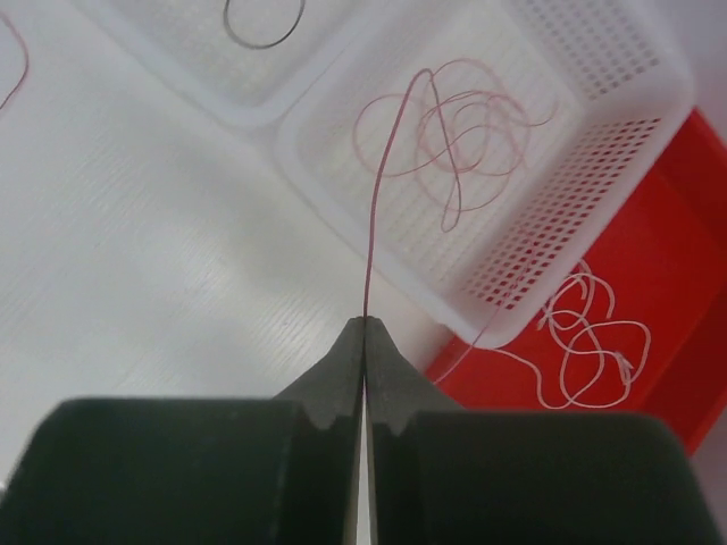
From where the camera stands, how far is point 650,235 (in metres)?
0.548

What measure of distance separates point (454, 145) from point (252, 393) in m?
0.331

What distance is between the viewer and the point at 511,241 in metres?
0.465

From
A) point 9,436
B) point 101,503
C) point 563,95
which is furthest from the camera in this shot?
point 563,95

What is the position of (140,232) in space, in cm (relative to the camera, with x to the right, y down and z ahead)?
(-20.5, -4.2, 40.3)

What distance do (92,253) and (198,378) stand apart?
148mm

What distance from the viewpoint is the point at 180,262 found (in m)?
0.412

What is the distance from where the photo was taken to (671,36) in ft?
1.398

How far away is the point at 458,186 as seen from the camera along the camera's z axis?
0.477 m

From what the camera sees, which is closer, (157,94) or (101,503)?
(101,503)

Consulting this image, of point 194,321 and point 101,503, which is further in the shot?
point 194,321

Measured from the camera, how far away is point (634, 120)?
0.457 m

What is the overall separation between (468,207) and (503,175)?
0.185 feet

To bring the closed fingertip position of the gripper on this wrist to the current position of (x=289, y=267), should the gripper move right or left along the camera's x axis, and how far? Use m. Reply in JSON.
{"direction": "left", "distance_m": 0.074}

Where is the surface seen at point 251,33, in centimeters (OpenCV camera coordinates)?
(-10.7, -23.1, 41.4)

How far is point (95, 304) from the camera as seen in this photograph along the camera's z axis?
39.5 cm

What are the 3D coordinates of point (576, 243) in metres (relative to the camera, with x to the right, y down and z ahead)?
(0.194, -0.032, 0.404)

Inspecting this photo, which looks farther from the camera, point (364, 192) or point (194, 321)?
point (364, 192)

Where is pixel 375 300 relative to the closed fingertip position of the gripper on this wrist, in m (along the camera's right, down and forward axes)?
(0.013, 0.005, 0.315)

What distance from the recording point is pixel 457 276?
479mm

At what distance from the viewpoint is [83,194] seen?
0.389m

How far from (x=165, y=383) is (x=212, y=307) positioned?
0.273ft

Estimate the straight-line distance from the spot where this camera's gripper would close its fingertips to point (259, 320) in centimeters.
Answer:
30.3

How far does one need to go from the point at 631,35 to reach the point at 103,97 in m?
0.503

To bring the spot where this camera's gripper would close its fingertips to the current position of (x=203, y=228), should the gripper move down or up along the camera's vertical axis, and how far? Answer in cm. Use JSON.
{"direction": "up", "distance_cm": 6.5}

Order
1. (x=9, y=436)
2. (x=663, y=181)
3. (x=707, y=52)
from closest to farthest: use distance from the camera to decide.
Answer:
(x=9, y=436) → (x=707, y=52) → (x=663, y=181)

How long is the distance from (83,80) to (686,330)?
73.2 cm
